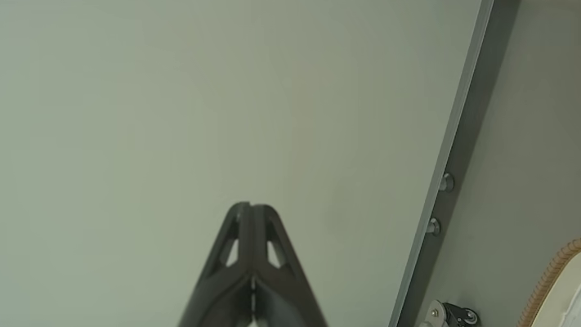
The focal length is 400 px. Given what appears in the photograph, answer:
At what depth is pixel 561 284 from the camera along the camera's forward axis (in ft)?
1.421

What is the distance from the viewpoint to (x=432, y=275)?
0.908 meters

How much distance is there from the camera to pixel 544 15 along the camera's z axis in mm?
626

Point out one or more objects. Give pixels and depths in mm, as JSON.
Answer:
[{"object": "basket", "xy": [541, 290], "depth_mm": 442}]

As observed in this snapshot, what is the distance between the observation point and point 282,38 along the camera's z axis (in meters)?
0.609

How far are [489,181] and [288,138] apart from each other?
1.186 ft

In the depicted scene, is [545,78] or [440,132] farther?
[440,132]

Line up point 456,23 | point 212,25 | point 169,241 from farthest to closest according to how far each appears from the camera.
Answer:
point 169,241 > point 456,23 > point 212,25

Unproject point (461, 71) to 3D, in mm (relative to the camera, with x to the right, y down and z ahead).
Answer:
(273, -147, 688)

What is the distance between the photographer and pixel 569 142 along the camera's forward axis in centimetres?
58.6

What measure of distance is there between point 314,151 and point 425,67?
0.219m

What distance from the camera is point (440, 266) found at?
88.5cm

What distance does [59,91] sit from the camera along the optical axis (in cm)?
56.7

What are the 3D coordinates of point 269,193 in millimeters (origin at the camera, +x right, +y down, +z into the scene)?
(-39, 55, 723)

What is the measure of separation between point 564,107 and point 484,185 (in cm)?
19.8

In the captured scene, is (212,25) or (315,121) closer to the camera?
(212,25)

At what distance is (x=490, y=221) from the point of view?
0.735m

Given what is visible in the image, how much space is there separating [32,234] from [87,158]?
0.190 metres
